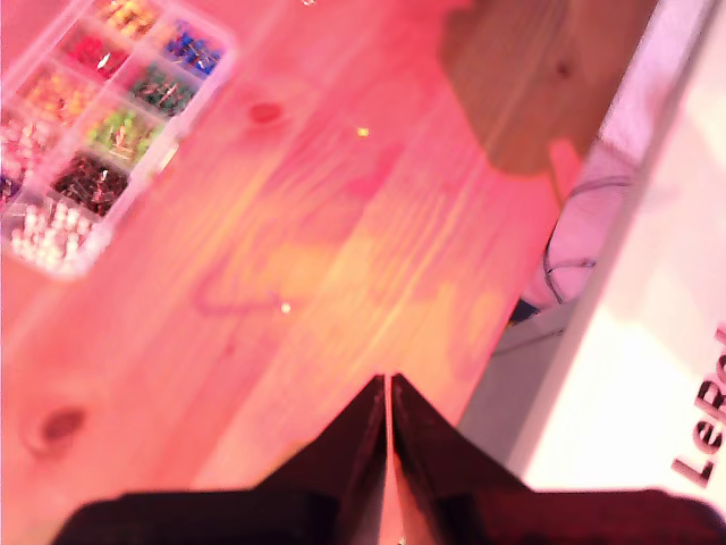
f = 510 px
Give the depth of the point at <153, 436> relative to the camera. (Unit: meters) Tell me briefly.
Around 0.20 m.
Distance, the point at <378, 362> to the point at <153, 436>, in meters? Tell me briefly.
Close to 0.10 m.
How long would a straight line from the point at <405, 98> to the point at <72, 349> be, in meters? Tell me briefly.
approx 0.19 m
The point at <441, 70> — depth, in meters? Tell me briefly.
Estimated at 0.27 m.
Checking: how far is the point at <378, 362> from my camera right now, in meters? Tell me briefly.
Around 0.23 m.
